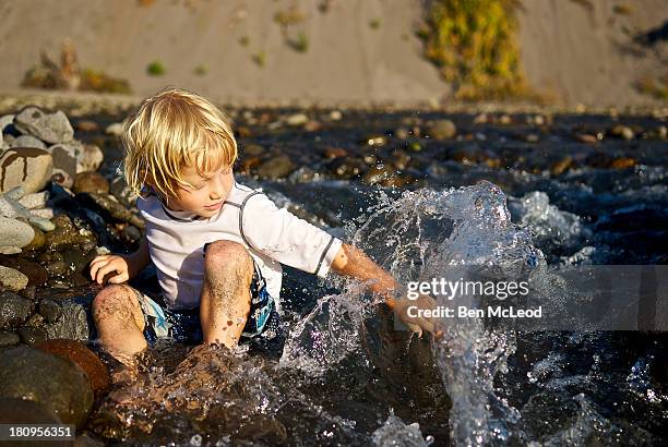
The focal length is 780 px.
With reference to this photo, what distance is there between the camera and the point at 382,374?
3.36 m

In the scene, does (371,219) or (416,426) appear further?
(371,219)

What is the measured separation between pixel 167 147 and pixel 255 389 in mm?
1016

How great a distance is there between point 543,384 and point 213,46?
20210 millimetres

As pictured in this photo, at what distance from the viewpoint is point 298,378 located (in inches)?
128

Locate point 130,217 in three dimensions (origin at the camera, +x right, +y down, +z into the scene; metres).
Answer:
(-1.25, -0.04, 4.78)

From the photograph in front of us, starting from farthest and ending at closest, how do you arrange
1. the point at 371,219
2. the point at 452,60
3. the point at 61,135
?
1. the point at 452,60
2. the point at 61,135
3. the point at 371,219

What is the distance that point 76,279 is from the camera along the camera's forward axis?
4.17 metres

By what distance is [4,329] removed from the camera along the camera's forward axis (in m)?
3.64

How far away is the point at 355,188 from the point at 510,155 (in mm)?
2603

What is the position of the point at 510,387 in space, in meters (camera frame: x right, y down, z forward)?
(0.74, 0.69, 3.25)

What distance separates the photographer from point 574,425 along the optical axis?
2.95 m

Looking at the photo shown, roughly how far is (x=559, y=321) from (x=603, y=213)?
2.63m

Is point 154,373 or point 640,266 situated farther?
point 640,266

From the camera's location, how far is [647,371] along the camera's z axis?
10.9 feet

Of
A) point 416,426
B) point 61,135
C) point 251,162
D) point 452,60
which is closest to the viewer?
point 416,426

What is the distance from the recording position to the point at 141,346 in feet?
10.7

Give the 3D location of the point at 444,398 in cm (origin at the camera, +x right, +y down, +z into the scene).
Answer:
(45, 71, 314)

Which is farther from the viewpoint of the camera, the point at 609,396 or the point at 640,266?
the point at 640,266

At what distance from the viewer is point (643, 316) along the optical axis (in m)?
3.65

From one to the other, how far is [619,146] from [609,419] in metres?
6.82

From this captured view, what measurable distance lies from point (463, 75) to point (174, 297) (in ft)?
66.3

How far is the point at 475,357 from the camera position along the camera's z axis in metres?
3.12
